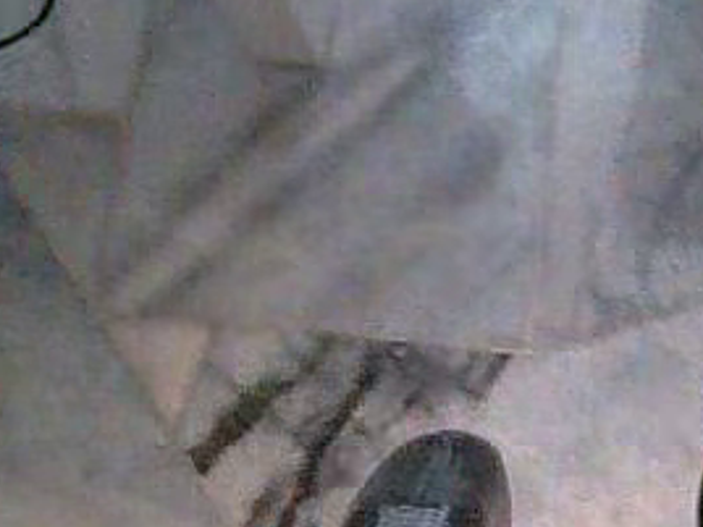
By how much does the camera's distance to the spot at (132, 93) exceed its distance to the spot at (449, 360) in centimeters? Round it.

12 centimeters

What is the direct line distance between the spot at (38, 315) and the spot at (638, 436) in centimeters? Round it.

41 centimeters

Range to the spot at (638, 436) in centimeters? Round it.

63 centimeters

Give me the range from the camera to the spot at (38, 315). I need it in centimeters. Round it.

76 centimeters

